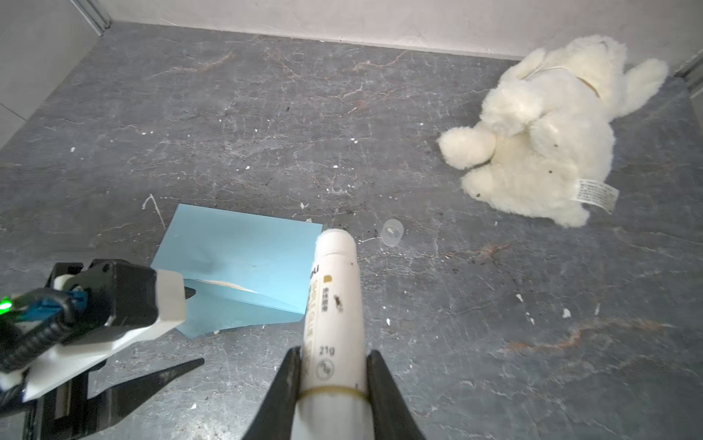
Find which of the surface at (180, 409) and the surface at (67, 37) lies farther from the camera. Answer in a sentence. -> Out of the surface at (180, 409) and the surface at (67, 37), the one further from the camera is the surface at (67, 37).
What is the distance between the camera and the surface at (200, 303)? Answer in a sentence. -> The surface at (200, 303) lies at roughly 31.0 centimetres from the camera.
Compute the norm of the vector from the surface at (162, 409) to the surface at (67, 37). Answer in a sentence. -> Measured point to point, the surface at (162, 409) and the surface at (67, 37) are 79.5 centimetres apart.
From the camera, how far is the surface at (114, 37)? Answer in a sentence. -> In this image, the depth of the surface at (114, 37) is roughly 56.0 centimetres.
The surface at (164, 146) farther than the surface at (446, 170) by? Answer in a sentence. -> The distance from the camera to the surface at (164, 146) minus the distance to the surface at (446, 170) comes out to 6.6 centimetres.
